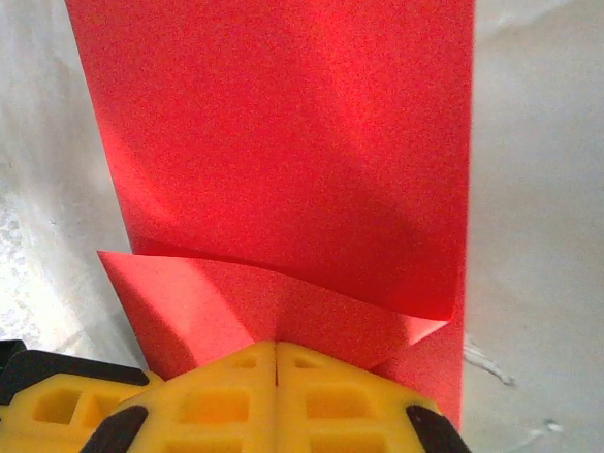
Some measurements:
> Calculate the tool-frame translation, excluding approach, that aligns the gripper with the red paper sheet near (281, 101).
right by 0.1 centimetres; up by 5.7 centimetres
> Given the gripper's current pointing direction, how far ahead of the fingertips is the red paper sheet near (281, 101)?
0.9 centimetres
